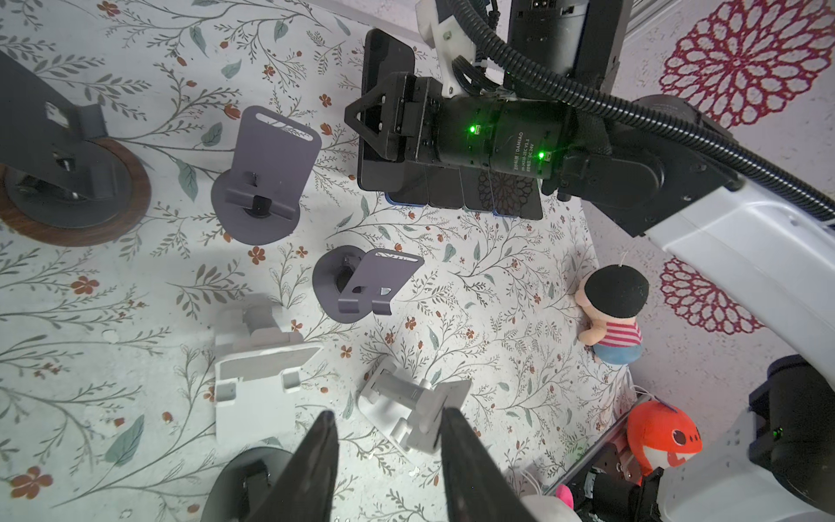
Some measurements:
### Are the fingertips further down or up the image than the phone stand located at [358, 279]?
Down

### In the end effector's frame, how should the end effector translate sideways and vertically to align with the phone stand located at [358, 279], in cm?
3.0cm left, then 5.0cm down

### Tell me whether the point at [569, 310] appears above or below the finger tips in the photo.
Above

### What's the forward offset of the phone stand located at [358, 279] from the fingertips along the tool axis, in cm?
About 17.2cm

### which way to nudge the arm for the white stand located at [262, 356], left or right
Left

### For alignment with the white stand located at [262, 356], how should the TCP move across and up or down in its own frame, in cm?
7.9cm left, then 4.4cm down

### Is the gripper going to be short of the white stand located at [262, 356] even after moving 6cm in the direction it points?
Yes

